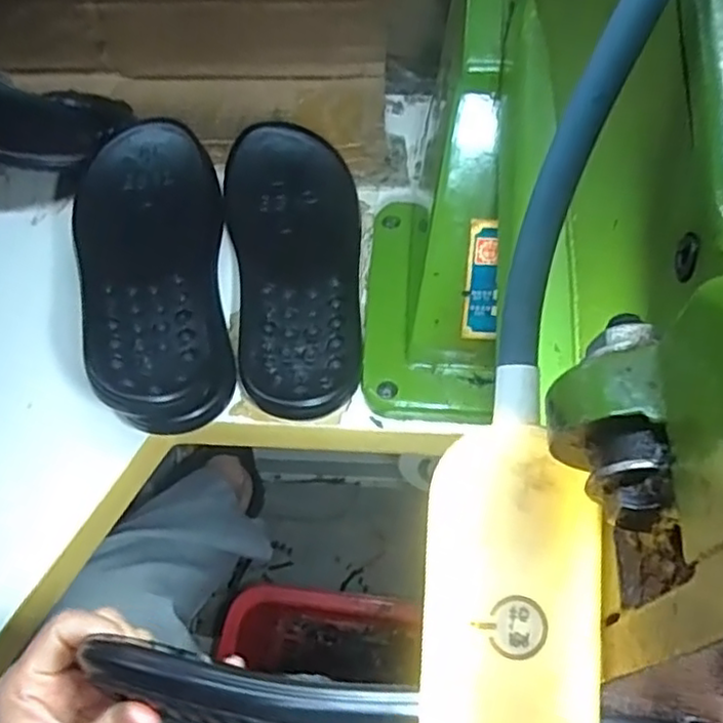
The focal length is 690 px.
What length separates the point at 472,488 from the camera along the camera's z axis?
13.4 cm

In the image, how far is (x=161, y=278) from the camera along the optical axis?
0.488m

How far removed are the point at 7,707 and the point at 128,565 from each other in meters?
0.259

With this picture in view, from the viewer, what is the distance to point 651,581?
0.122 metres

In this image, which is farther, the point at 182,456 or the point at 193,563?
the point at 182,456

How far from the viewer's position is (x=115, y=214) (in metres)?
0.520

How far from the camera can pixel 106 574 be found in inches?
20.96

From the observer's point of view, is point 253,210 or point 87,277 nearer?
point 87,277

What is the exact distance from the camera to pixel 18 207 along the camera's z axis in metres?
0.569

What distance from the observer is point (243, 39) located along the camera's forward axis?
0.632m

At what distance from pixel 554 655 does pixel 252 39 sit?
2.047 feet

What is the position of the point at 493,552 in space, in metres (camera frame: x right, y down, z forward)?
(0.025, 0.037, 0.131)

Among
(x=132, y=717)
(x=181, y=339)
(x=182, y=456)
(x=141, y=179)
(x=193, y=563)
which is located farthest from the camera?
(x=182, y=456)

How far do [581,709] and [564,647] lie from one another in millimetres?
11

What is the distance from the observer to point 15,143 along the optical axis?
1.821ft

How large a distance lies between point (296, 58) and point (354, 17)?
63mm

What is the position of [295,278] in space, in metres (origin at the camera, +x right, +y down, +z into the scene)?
(-0.049, -0.061, 0.515)

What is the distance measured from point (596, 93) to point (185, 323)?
1.205 feet

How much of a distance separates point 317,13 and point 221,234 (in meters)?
0.232

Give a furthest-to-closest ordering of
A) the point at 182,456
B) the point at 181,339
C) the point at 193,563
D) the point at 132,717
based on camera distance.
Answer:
the point at 182,456 > the point at 193,563 > the point at 181,339 > the point at 132,717

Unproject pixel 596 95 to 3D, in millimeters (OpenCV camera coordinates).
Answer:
(45, -50, 135)

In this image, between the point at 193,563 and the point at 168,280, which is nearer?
the point at 168,280

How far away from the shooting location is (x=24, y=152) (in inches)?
22.09
